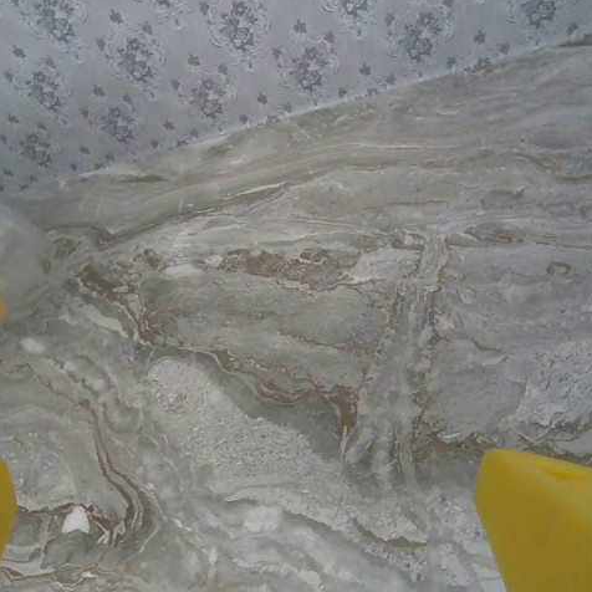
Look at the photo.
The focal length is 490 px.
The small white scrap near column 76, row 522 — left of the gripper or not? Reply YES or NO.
YES
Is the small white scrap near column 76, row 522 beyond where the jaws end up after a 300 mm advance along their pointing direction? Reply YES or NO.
NO
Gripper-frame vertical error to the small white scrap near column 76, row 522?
down by 212 mm
